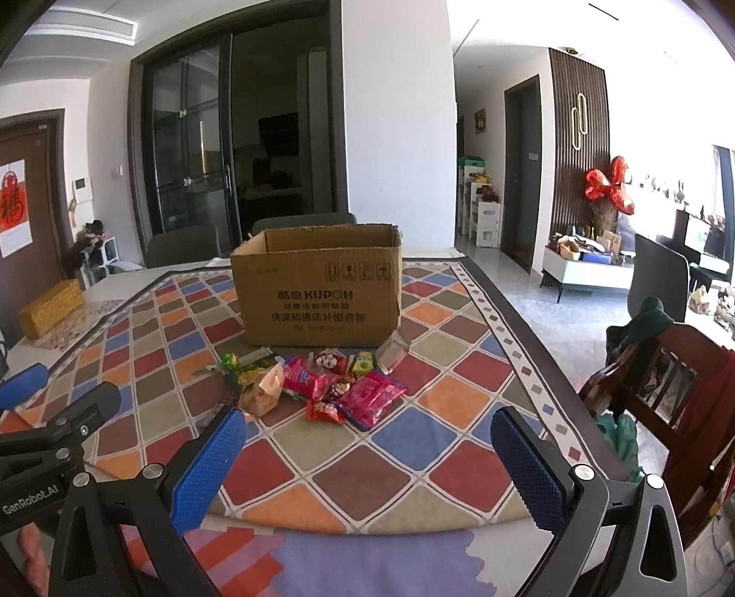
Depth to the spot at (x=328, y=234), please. 496 millimeters
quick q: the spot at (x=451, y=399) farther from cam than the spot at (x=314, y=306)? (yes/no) no
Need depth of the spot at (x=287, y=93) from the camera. 2786 millimeters
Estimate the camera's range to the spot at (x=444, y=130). 1392 millimeters
